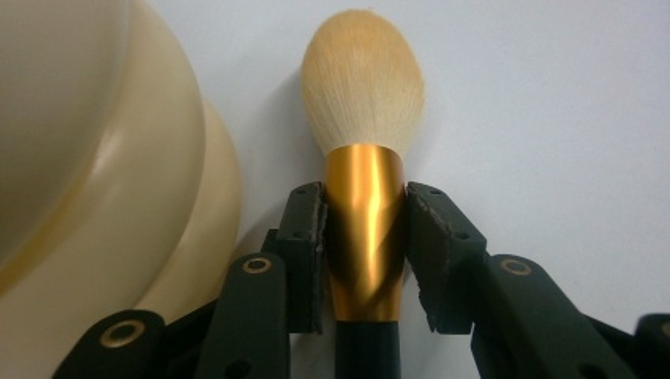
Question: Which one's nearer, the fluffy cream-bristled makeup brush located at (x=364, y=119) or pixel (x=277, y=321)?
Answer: pixel (x=277, y=321)

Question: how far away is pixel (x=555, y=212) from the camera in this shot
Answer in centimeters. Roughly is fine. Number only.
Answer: 12

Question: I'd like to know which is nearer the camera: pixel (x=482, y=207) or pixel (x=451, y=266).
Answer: pixel (x=451, y=266)

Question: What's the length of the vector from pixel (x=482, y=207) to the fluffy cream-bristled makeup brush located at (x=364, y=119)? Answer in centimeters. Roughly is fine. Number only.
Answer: 6

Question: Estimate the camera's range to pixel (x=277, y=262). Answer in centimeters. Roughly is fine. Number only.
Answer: 7

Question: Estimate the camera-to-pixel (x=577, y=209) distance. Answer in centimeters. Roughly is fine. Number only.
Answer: 12

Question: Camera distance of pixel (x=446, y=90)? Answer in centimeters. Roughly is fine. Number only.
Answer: 14

